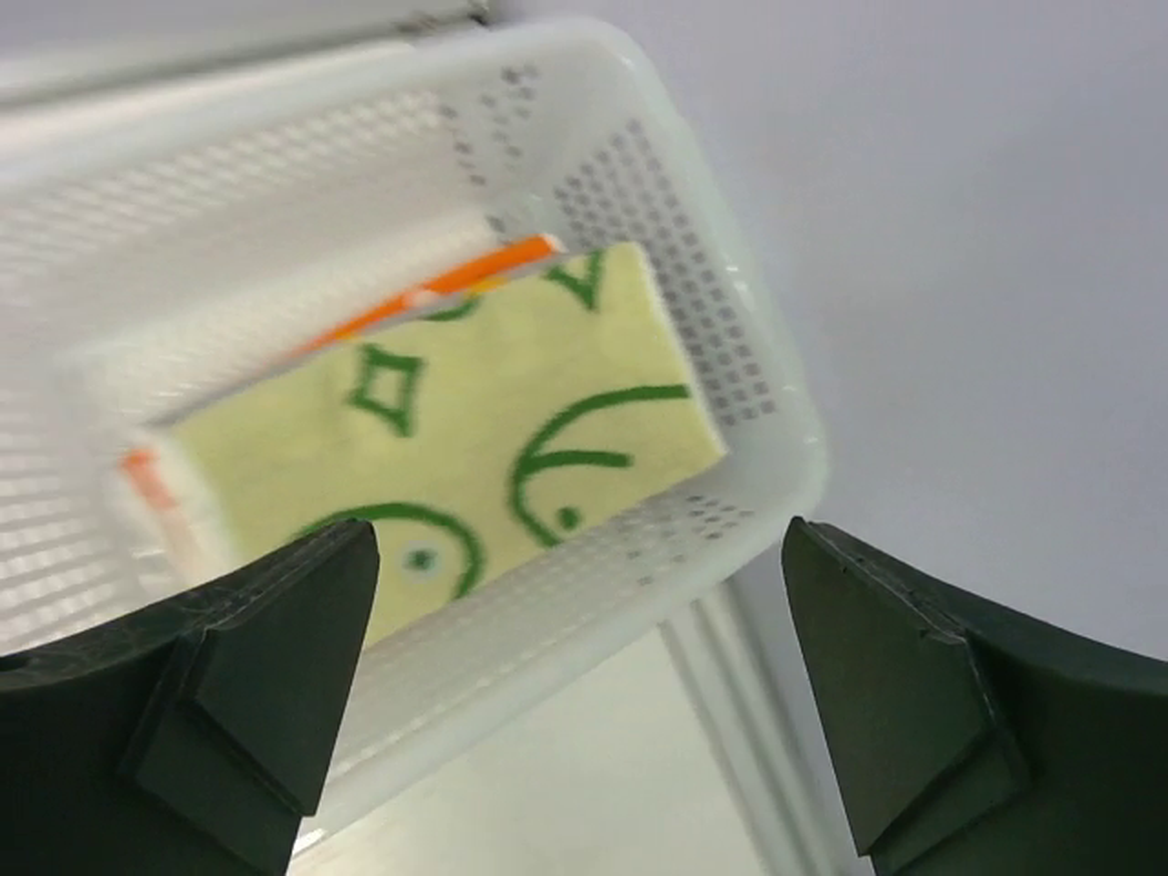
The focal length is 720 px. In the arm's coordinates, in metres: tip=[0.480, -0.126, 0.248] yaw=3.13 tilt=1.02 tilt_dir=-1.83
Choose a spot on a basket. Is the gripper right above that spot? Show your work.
Basket: pixel (185, 241)
Spot straight below the gripper: (421, 518)
Gap right in the picture ~ -0.104 m
Gap up in the picture ~ 0.124 m
Picture right, in the arm's axes = (cos(yaw), sin(yaw)) = (cos(3.13), sin(3.13)) = (-1.000, 0.012)
Picture up, in the arm's axes = (-sin(yaw), cos(yaw)) = (-0.012, -1.000)
Move = gap right * picture right + gap up * picture up = -0.104 * (-1.000, 0.012) + 0.124 * (-0.012, -1.000) = (0.103, -0.125) m
Target = tip + move = (0.480, -0.126) + (0.103, -0.125) = (0.583, -0.251) m
Length of the move = sqrt(0.103**2 + (-0.125)**2) = 0.162 m
Lined up (within 0.02 m)? 0.162 >= 0.02, so no
